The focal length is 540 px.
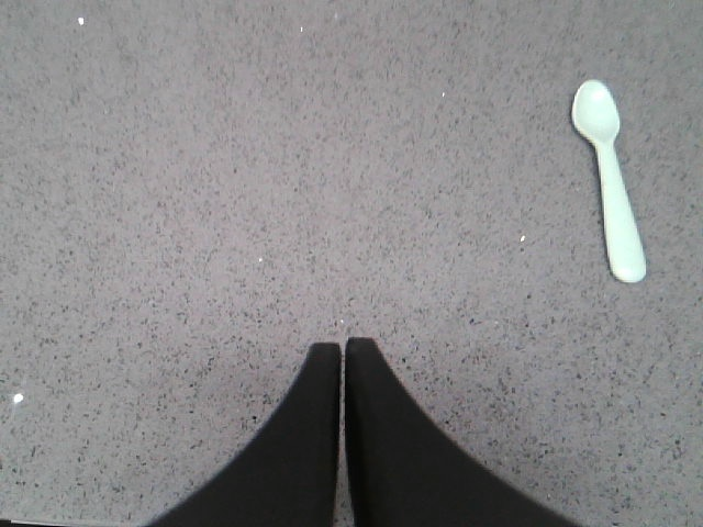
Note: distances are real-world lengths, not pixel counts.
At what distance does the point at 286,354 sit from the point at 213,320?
53 millimetres

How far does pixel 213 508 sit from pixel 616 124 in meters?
0.412

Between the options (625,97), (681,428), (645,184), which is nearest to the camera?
(681,428)

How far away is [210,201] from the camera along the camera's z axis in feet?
1.286

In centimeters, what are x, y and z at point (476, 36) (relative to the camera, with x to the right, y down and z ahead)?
(11.2, -16.9, 45.2)

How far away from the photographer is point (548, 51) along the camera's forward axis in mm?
442

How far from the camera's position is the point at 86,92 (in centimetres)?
44.1

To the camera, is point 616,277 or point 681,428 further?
point 616,277

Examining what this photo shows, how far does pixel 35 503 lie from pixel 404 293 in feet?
0.813

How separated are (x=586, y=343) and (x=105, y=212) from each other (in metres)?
0.334

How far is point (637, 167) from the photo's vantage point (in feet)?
1.283

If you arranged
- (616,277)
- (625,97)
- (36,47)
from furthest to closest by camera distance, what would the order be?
(36,47)
(625,97)
(616,277)

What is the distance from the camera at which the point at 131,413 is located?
0.329 meters

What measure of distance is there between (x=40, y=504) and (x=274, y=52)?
358 mm

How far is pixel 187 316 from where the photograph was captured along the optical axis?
35.4cm

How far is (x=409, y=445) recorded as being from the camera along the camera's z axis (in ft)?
0.252

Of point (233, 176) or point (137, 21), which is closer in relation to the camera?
point (233, 176)

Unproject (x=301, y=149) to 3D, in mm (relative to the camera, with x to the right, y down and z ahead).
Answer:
(-29, -68, 408)

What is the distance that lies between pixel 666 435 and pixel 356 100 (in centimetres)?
30.4

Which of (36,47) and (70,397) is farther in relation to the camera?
(36,47)

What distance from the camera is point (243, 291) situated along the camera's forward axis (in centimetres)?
36.0

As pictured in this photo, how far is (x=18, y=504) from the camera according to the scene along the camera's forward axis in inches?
12.20

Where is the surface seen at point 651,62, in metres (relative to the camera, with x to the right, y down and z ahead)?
(0.246, -0.141, 0.434)
